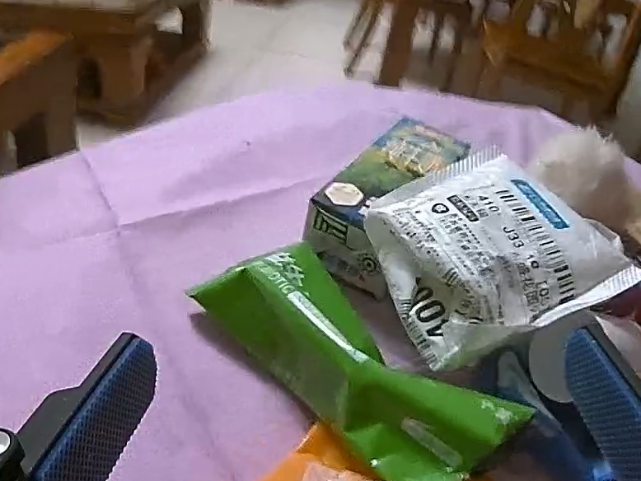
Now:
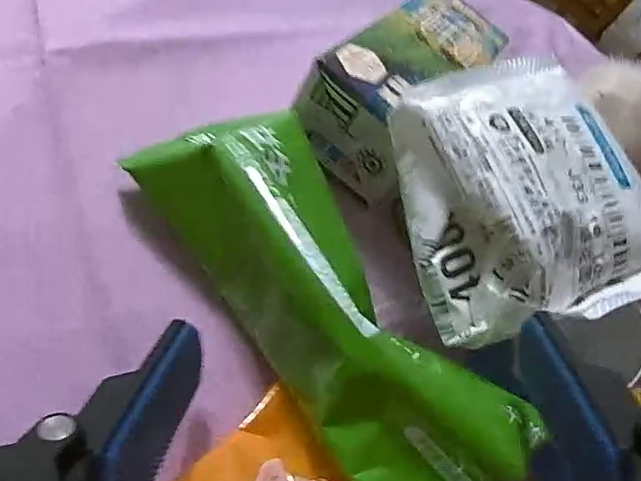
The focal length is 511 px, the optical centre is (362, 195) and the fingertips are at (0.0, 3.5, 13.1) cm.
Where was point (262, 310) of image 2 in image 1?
[299, 372]
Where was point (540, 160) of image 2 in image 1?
[475, 225]
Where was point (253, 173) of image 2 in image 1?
[276, 280]
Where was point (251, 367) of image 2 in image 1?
[299, 414]
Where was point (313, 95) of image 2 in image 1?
[315, 225]
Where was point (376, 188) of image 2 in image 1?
[377, 282]
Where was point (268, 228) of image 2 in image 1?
[290, 312]
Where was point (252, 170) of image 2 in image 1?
[275, 278]
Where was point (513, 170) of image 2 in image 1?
[452, 237]
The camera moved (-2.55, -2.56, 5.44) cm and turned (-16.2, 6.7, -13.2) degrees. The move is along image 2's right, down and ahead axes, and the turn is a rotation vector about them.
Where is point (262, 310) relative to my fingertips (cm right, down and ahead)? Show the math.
Match in image 1: (299, 372)
Lens distortion: small
Corrected for the turn = (299, 372) rotated by (16.2, -6.7, 13.2) degrees = (220, 199)
Shift in y = 199 - 310 = -111 px
Pixels from centre = 199 - 195 = 4 px
Depth = (focal length * move down - pixels from centre * move ahead) / shift = (511 * (-2.56) - 4 * 5.44) / (-111) = (-1308.16 - 21.76) / (-111) = -1329.92 / (-111) = 12.0 cm
Right of the camera = (x - centre x) * depth / focal length = (262 - 362) * 12.0 / 511 = -2.3 cm
Down from the camera = (y - centre y) * depth / focal length = (310 - 195) * 12.0 / 511 = 2.7 cm
Offset = (right, down, depth) - fingertips = (-2.3, 2.7, 12.0) - (0.0, 3.5, 13.1) = (-2.3, -0.8, -1.1) cm
Would closing now pinch that exact spot? maybe
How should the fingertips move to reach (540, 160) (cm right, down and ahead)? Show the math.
Match in image 1: (475, 225)
Lens distortion: small
Corrected for the turn = (475, 225) rotated by (16.2, -6.7, 13.2) degrees = (422, 99)
Shift in x = 422 - 540 = -118 px
Pixels from centre = 422 - 362 = 60 px
Depth = (focal length * move right - pixels from centre * move ahead) / shift = (511 * (-2.55) - 60 * 5.44) / (-118) = (-1303.05 - 326.4) / (-118) = -1629.45 / (-118) = 13.8 cm
Right of the camera: about 5.0 cm
Down from the camera: about -1.0 cm
Offset = (right, down, depth) - fingertips = (5.0, -1.0, 13.8) - (0.0, 3.5, 13.1) = (5.0, -4.5, 0.7) cm
Would closing now pinch that exact spot? no
